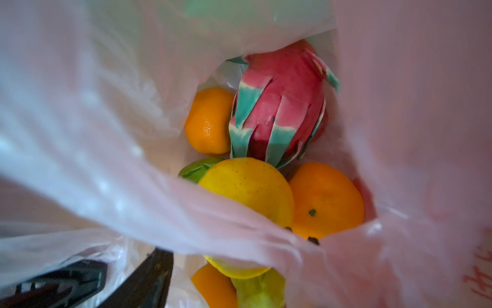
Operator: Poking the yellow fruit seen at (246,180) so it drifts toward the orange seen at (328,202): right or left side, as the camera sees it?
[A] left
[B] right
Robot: [A]
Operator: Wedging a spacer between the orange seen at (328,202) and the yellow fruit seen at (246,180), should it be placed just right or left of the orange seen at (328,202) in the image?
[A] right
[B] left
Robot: [B]
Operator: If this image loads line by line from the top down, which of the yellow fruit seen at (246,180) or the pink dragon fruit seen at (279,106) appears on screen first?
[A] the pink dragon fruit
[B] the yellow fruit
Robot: [A]
